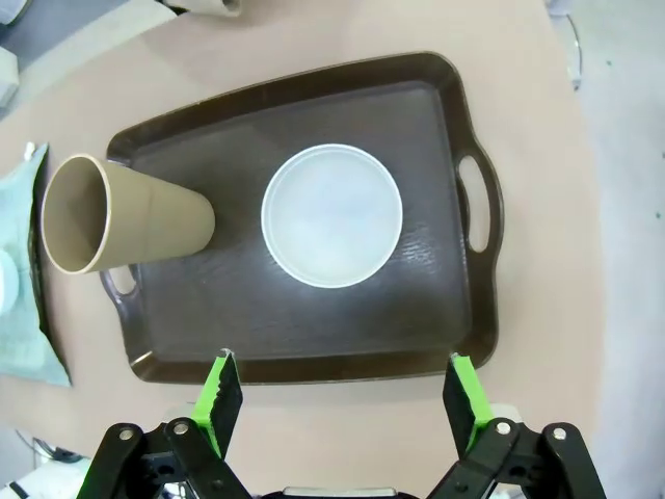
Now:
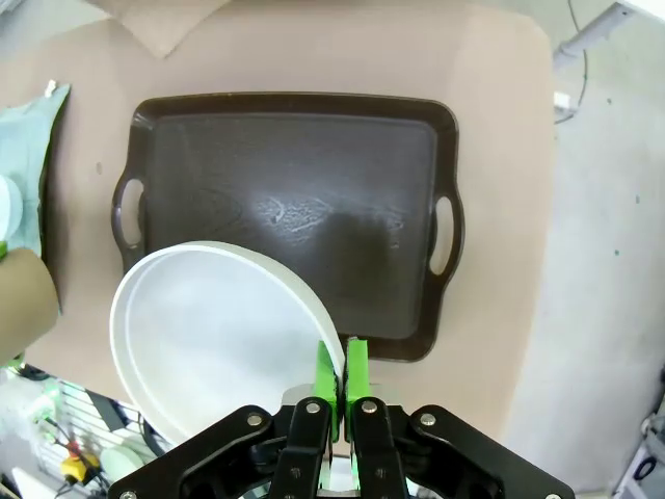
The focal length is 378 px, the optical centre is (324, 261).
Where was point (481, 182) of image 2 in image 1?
[505, 130]
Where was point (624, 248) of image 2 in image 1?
[663, 211]
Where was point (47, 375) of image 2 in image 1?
[79, 456]
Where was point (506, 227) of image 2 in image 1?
[548, 176]
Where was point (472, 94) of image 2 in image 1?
[465, 37]
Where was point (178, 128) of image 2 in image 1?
[154, 155]
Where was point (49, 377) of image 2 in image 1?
[82, 458]
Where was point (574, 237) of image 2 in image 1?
[611, 212]
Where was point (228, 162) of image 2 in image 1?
[211, 179]
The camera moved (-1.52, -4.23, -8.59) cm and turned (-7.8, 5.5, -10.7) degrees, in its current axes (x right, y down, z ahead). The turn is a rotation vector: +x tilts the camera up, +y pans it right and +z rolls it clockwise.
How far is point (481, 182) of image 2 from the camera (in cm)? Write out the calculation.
Match in image 1: (505, 130)
Lens distortion: too large to triangulate
Depth ≈ 38.5 cm
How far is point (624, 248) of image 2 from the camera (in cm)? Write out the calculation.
Match in image 1: (663, 211)
Lens distortion: too large to triangulate
Depth ≈ 101.3 cm
